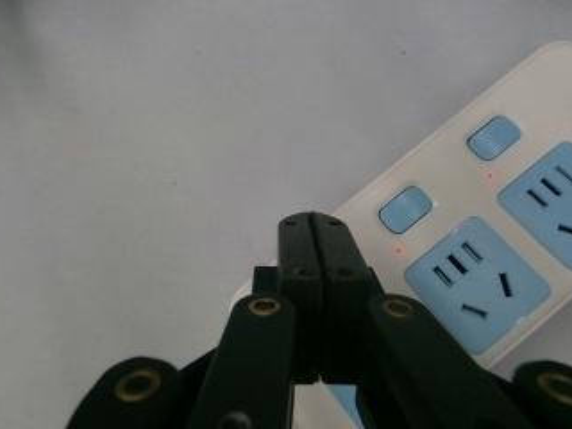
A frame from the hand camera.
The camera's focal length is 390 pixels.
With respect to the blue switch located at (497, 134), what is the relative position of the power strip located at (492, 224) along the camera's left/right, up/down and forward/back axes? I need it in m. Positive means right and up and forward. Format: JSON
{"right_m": -0.006, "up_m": -0.032, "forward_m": -0.008}
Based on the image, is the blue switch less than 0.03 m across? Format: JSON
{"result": true}
